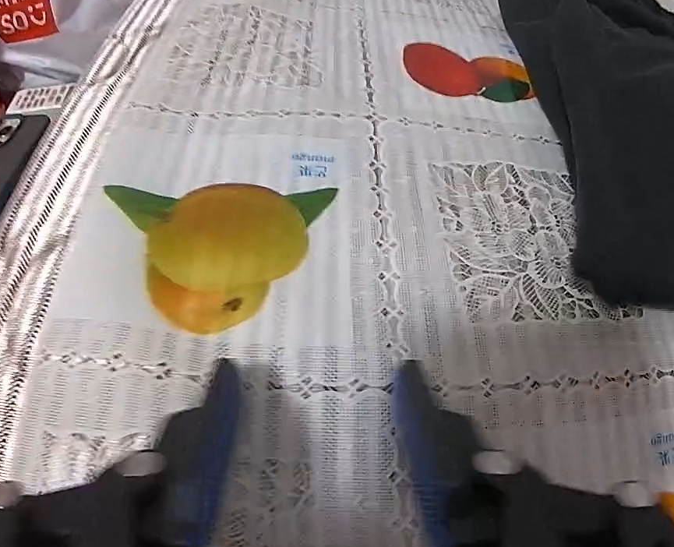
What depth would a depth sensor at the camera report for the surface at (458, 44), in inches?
9.9 inches
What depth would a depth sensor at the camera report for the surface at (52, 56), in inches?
16.7 inches
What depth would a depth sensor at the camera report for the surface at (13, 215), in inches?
6.4 inches
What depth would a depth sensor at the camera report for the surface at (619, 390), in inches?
5.6 inches
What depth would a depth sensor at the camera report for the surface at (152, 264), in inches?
6.0 inches
